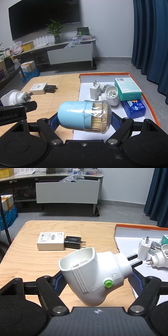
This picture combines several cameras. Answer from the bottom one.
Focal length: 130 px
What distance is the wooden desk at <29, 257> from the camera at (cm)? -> approximately 31.2 cm
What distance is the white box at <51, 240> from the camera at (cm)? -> approximately 34.1 cm
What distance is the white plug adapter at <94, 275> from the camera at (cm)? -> approximately 11.0 cm
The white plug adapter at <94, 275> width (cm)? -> approximately 6.1 cm
